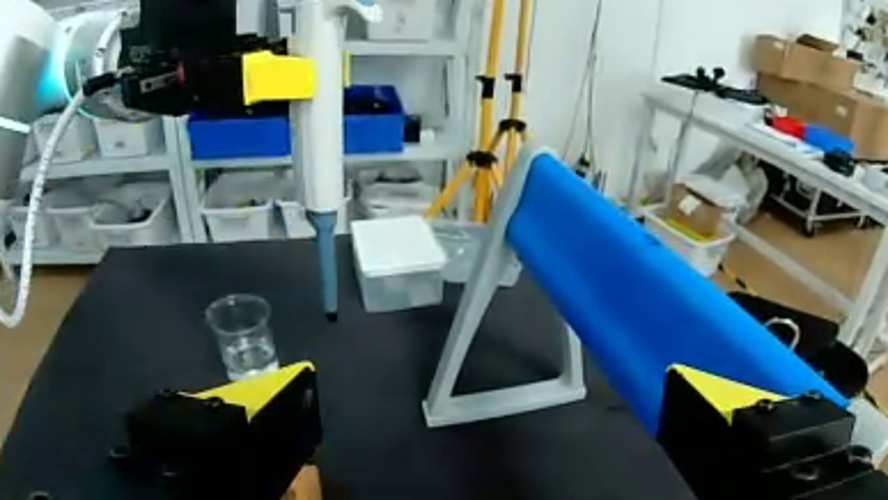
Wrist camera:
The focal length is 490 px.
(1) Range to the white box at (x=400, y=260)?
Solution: 57.7 centimeters
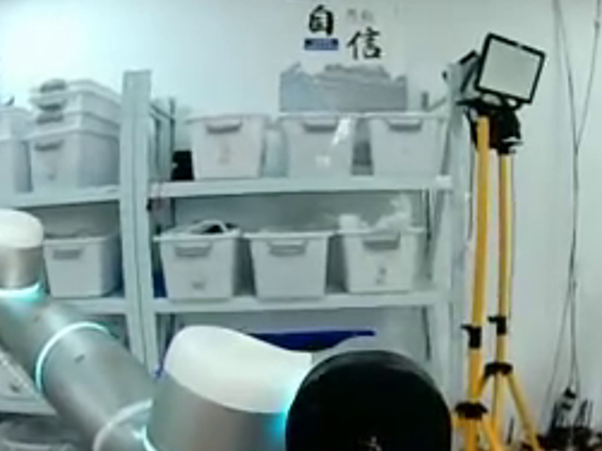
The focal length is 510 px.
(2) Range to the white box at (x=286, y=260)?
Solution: 169.8 centimeters
